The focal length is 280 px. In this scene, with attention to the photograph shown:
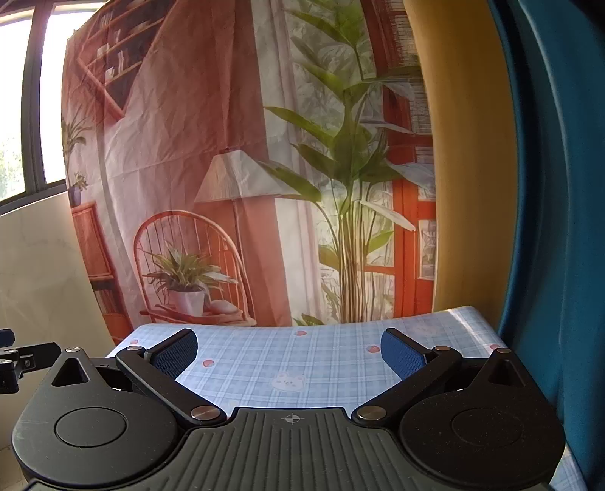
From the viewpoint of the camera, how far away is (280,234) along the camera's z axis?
0.729 metres

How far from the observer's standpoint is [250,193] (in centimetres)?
70.3

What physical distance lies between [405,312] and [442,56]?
27.37 inches

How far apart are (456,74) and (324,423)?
81.3 cm

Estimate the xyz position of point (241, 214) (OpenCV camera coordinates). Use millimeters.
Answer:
(-131, -130, 730)

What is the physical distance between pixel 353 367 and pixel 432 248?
13.84 inches

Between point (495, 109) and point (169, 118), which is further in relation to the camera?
point (169, 118)

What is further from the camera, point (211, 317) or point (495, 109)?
point (211, 317)

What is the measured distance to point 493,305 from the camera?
2.238ft

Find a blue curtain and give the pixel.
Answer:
(559, 226)

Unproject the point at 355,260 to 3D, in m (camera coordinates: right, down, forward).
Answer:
(0.164, -0.010, 0.704)

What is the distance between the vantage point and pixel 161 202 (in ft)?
2.524

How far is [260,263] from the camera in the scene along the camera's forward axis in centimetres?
77.4

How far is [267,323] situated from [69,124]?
1086 millimetres

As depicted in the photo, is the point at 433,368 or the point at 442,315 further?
the point at 442,315

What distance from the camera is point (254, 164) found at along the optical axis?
673 mm

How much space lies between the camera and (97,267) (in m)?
0.944

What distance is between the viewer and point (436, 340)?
0.547m
